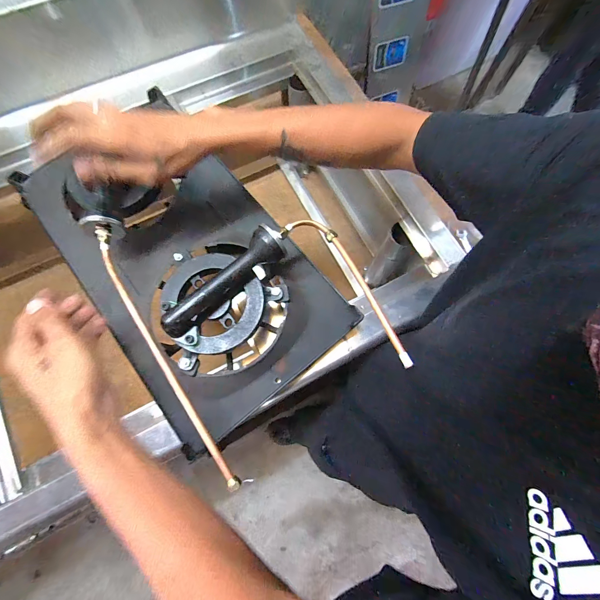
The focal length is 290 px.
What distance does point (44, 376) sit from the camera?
0.247m

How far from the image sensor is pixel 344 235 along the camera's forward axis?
777 millimetres

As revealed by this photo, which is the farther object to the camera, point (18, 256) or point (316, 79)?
point (18, 256)

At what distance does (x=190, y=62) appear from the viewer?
56.0cm

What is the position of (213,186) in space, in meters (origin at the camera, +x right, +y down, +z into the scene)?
(-0.133, -0.173, 0.441)

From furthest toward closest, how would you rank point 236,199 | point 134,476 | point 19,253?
point 19,253
point 236,199
point 134,476

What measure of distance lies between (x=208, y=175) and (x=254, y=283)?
7.78 inches

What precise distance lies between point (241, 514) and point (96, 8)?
5.135ft

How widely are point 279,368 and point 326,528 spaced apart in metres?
1.202

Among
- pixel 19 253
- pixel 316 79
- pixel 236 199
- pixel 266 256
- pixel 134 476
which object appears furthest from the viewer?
pixel 19 253

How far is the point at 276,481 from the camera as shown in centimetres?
129.8

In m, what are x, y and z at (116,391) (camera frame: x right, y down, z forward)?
(-0.411, 0.204, 0.648)

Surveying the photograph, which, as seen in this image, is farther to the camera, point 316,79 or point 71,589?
point 71,589

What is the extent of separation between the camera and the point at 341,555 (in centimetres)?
116.2

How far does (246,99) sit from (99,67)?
0.269 m

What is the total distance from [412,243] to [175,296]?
39.0 cm

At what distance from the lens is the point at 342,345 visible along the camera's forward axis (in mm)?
418

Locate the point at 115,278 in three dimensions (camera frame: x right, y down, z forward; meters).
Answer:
(-0.230, -0.027, 0.360)

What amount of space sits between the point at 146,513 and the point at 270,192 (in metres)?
0.726

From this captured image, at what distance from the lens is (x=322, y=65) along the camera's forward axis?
0.582m

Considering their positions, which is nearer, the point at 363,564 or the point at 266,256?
the point at 266,256

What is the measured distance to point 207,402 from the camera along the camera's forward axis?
37.6 cm

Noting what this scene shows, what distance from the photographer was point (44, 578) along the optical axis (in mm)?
1171
